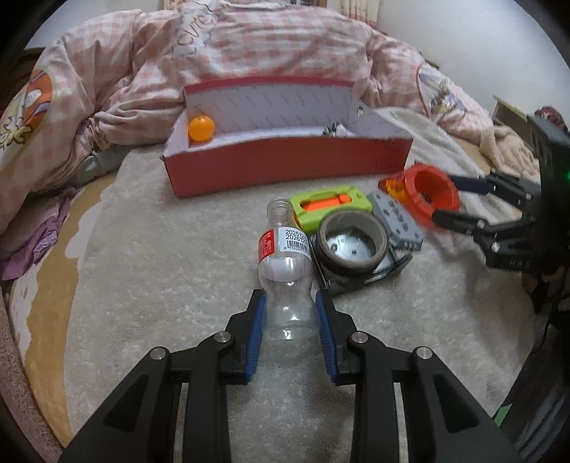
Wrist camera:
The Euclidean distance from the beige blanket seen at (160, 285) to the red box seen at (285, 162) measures 0.154 m.
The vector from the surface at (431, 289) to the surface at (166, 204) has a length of 0.246 m.
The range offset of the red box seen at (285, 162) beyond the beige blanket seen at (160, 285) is 0.066 m.
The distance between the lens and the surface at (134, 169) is 0.233 m.
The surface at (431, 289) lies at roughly 0.138 m from the camera.
